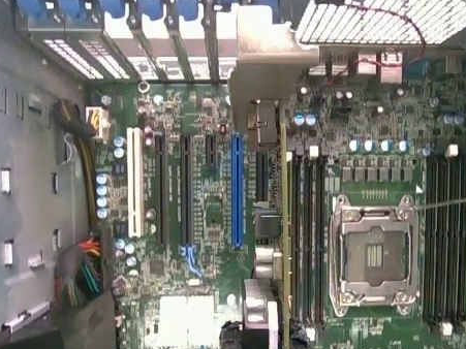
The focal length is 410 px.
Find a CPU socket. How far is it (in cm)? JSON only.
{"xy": [373, 243], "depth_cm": 34.1}
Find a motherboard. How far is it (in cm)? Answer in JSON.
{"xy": [382, 156], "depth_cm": 33.9}
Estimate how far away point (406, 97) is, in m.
0.337
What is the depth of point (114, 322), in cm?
31.5
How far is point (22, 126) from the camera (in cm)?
23.1
